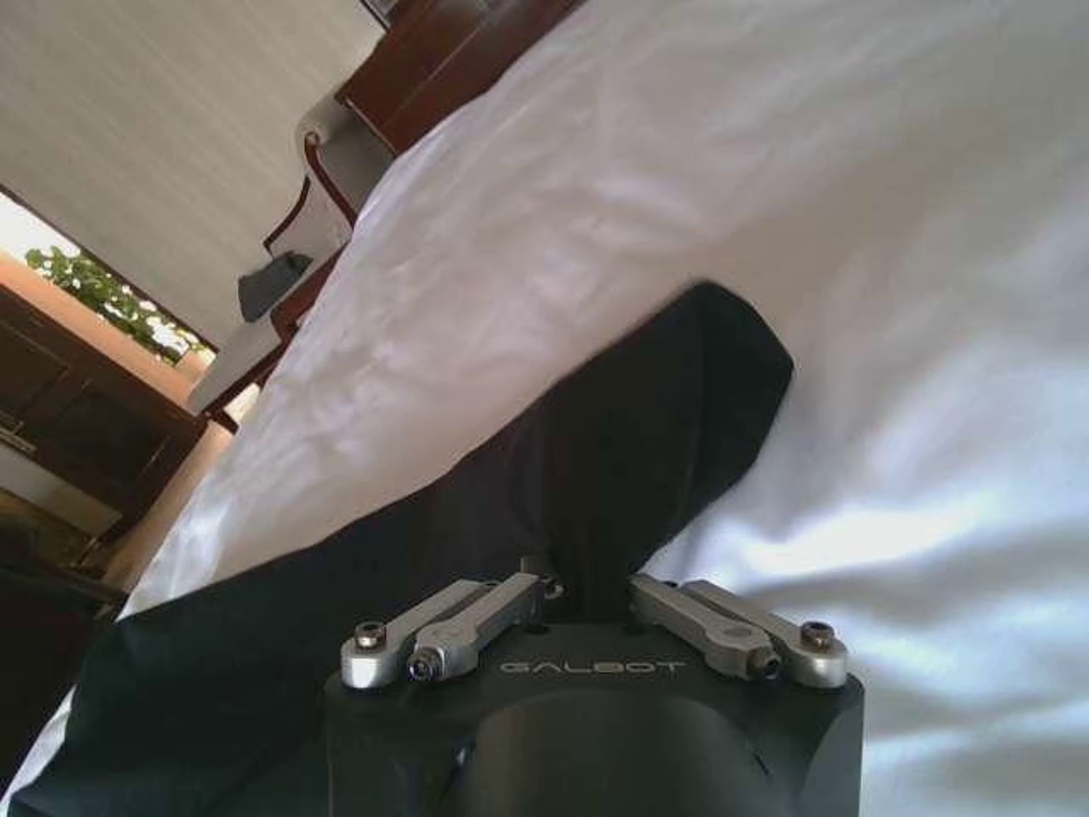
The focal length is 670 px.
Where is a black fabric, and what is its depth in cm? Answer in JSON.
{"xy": [262, 288], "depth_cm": 368.3}
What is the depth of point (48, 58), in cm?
332.2
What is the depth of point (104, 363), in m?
4.594
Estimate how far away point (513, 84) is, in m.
1.175
